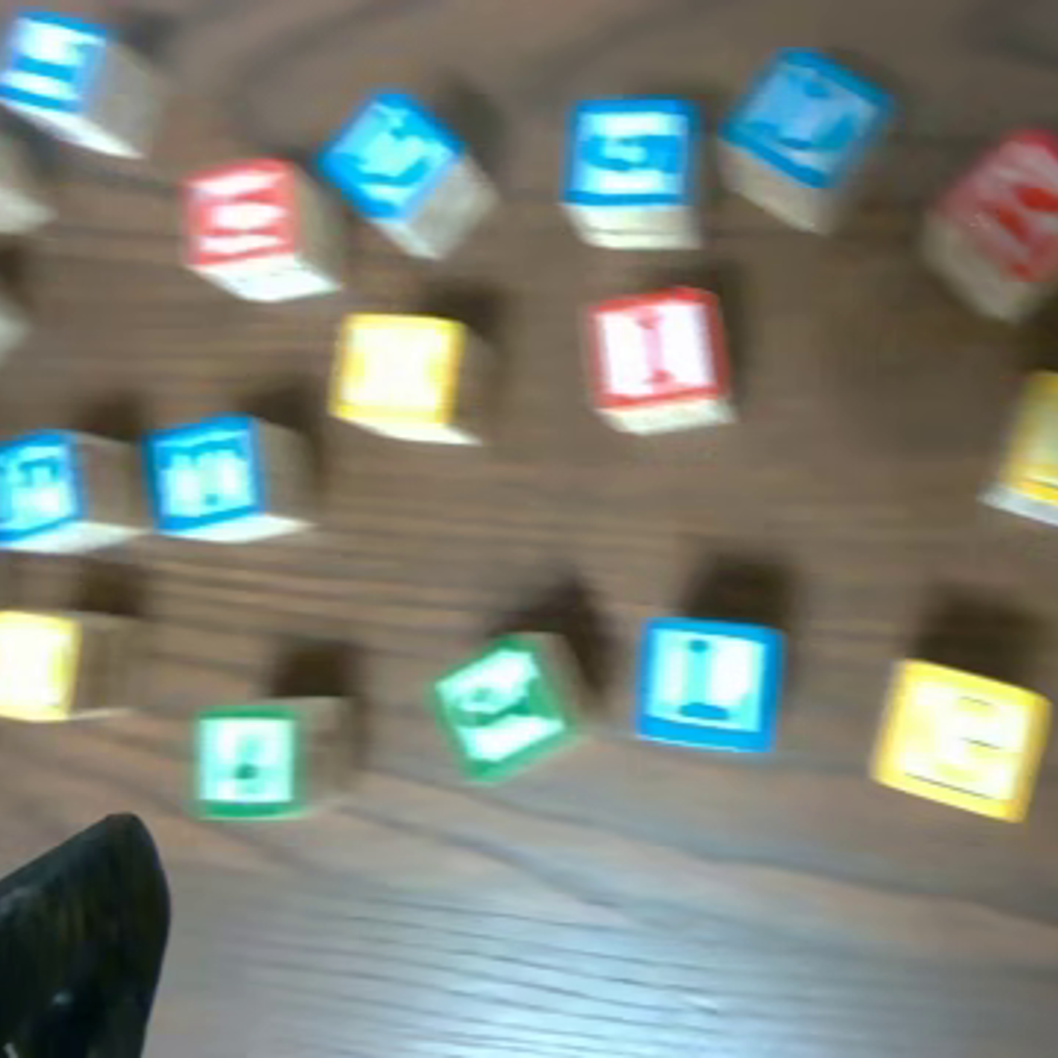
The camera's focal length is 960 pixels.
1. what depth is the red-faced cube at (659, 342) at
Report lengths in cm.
~24.7 cm
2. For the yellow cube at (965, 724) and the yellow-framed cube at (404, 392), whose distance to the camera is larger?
the yellow-framed cube
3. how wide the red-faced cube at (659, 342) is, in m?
~0.034 m
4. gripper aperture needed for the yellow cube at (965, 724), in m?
~0.034 m
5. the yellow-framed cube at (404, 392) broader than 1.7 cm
yes
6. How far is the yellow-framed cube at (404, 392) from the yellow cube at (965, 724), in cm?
~16.7 cm
